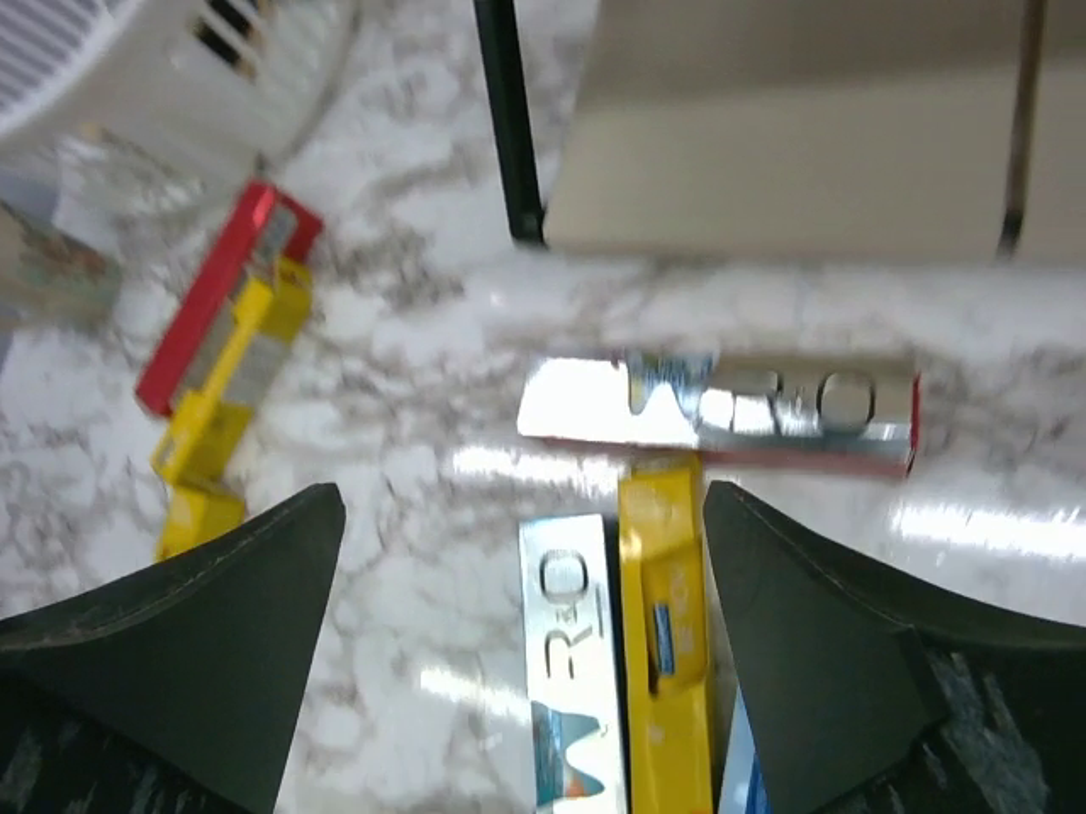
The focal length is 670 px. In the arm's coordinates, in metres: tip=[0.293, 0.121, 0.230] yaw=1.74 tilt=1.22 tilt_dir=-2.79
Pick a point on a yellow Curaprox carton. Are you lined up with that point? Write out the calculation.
Yellow Curaprox carton: at (662, 560)
Spot straight below the gripper: (719, 564)
Gap right in the picture ≈ -0.020 m
Gap up in the picture ≈ 0.000 m
Picture right, in the arm's axes = (cos(yaw), sin(yaw)) = (cos(1.74), sin(1.74)) = (-0.168, 0.986)
Picture up, in the arm's axes = (-sin(yaw), cos(yaw)) = (-0.986, -0.168)
Move = gap right * picture right + gap up * picture up = -0.020 * (-0.168, 0.986) + 0.000 * (-0.986, -0.168) = (0.003, -0.020) m
Target = tip + move = (0.293, 0.121) + (0.003, -0.020) = (0.296, 0.101) m
Length of the move = sqrt(0.003^2 + (-0.020)^2) = 0.02022 m
Lined up (within 0.02 m)? 0.02022 >= 0.02, so no
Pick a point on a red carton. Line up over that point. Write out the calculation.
Red carton: at (268, 228)
Spot straight below the gripper: (719, 564)
Gap right in the picture ≈ -0.293 m
Gap up in the picture ≈ 0.246 m
Picture right, in the arm's axes = (cos(yaw), sin(yaw)) = (cos(1.74), sin(1.74)) = (-0.168, 0.986)
Picture up, in the arm's axes = (-sin(yaw), cos(yaw)) = (-0.986, -0.168)
Move = gap right * picture right + gap up * picture up = -0.293 * (-0.168, 0.986) + 0.246 * (-0.986, -0.168) = (-0.193, -0.330) m
Target = tip + move = (0.293, 0.121) + (-0.193, -0.330) = (0.100, -0.209) m
Length of the move = sqrt((-0.193)^2 + (-0.330)^2) = 0.382 m
Lined up already (within 0.02 m)? 0.382 >= 0.02, so no
